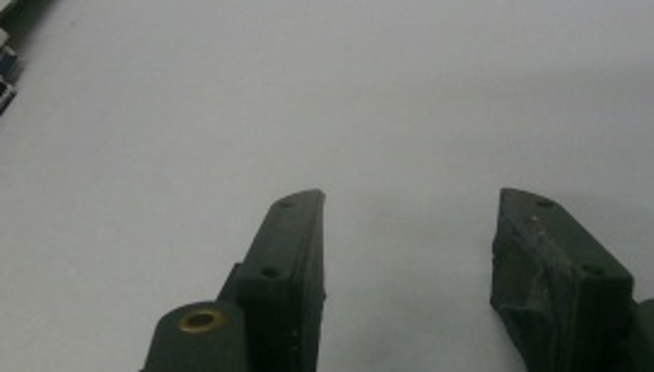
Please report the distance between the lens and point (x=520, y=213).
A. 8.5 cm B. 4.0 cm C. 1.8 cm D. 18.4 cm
A
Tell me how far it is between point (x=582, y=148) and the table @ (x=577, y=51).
3.0 cm
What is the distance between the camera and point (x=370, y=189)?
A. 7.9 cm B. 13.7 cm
B
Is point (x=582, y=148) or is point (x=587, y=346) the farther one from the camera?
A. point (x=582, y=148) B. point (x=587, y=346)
A
